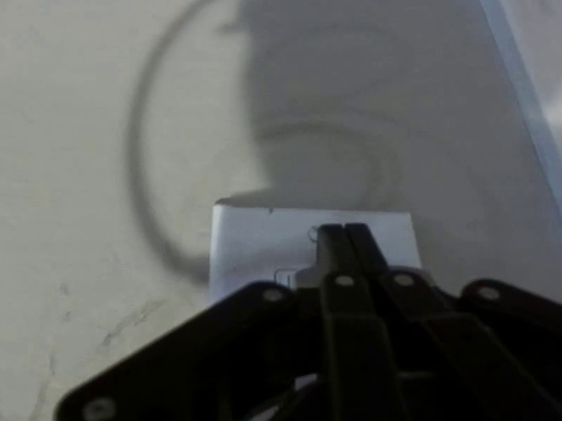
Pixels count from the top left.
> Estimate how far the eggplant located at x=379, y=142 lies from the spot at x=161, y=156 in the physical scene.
The camera can't see the eggplant from here.
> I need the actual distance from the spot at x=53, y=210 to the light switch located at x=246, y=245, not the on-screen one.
0.075 m
